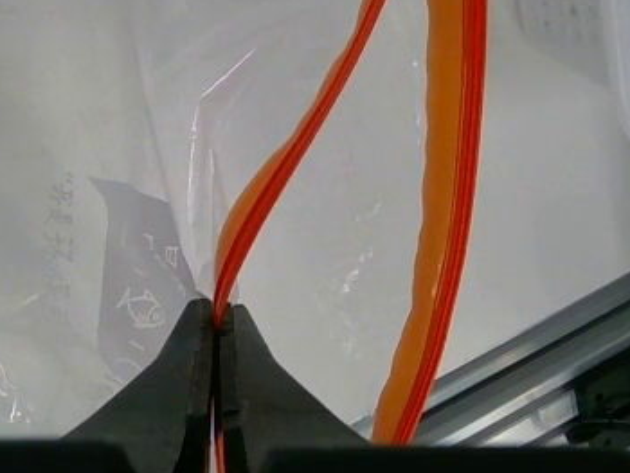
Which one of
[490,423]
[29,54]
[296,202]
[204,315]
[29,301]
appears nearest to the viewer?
[204,315]

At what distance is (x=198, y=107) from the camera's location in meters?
0.33

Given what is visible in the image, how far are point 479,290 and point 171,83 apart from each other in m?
0.22

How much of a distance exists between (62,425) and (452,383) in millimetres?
235

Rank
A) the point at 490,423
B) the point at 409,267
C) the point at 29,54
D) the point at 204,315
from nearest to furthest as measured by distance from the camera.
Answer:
the point at 204,315
the point at 29,54
the point at 409,267
the point at 490,423

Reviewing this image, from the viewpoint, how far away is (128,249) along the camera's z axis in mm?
333

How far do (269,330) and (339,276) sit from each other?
0.05 metres

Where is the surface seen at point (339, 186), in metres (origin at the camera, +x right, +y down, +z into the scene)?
(0.012, -0.026, 0.370)

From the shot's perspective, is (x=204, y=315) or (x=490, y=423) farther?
(x=490, y=423)

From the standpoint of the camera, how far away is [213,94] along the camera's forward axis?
32.9 cm

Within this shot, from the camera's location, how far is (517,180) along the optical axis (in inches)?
16.40

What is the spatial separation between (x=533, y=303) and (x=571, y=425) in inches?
4.11

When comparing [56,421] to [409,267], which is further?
[409,267]

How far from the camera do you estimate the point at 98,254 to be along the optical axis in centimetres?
32.7

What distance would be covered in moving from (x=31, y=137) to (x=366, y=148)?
0.549 feet

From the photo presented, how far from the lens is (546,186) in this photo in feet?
1.40

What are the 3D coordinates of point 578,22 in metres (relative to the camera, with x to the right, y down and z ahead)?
(0.111, -0.091, 0.311)

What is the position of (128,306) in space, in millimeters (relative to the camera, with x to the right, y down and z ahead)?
(-93, 35, 341)

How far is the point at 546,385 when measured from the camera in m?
0.47

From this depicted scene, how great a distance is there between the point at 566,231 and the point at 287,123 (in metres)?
0.20

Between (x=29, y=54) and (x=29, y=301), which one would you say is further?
(x=29, y=301)

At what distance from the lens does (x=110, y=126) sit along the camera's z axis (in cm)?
31.3

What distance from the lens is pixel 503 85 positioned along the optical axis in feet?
1.29
